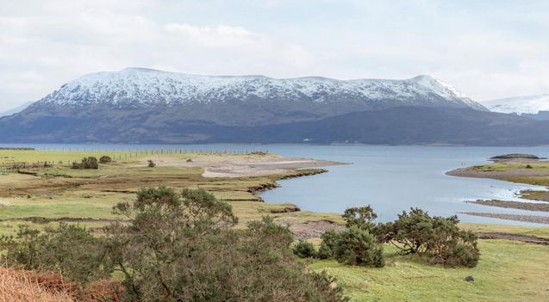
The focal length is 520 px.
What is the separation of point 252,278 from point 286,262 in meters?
2.31

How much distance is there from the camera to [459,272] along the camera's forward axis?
20.3 metres

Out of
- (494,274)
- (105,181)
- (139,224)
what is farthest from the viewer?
(105,181)

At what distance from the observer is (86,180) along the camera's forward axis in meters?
71.0

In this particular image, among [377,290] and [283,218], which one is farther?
[283,218]

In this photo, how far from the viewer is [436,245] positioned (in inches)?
882

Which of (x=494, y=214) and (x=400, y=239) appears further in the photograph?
(x=494, y=214)

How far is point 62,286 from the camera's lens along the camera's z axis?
978 centimetres

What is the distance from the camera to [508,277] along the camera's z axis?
65.0 feet

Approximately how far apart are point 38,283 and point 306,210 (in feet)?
139

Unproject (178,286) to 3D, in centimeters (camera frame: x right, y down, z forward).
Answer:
(-166, 237, 894)

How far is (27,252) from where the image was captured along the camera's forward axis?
11683 millimetres

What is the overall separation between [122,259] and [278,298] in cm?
379

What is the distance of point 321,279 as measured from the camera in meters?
12.2

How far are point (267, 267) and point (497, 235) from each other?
27.2 meters

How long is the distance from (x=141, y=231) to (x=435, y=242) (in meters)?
14.0

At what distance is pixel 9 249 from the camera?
39.9 ft

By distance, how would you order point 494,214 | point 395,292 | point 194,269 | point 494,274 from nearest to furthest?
point 194,269, point 395,292, point 494,274, point 494,214

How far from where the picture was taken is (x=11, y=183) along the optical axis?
60733 mm

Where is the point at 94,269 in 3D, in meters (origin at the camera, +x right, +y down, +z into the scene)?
(-3.64, 2.40, 10.40)

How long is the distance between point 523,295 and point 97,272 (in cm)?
1399

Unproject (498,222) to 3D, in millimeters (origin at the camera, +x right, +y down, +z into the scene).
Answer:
(19456, 6221, 44669)

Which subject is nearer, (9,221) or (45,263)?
(45,263)
